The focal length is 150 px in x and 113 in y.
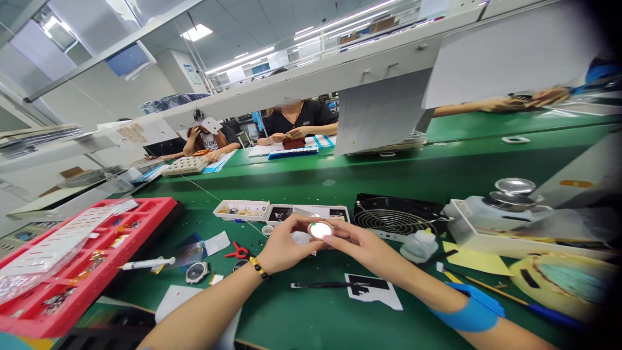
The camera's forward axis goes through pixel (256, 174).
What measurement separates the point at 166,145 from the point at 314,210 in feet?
5.12

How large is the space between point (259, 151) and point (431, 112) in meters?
0.75

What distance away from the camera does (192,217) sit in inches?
21.48

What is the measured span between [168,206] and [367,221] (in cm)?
53.9

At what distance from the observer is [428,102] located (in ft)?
0.70

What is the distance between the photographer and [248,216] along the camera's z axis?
1.464 ft

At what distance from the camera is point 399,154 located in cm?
59.8

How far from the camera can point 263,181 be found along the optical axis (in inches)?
46.19

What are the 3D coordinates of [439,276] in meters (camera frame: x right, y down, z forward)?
(0.301, 0.223, 0.250)

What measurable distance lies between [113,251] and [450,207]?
2.436 feet

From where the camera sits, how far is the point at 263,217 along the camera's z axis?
1.391ft

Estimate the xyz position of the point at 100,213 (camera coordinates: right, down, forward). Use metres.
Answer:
(-0.514, 0.167, 0.492)

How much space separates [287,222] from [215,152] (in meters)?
0.92

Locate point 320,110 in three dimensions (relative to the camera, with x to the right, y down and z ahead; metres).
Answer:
(0.368, -0.499, 0.888)

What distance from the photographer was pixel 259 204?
1.607 feet

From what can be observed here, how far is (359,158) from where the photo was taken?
0.66 meters

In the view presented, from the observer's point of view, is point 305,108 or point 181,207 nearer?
point 181,207

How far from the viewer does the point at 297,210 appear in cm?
42.9

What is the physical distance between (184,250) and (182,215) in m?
0.18
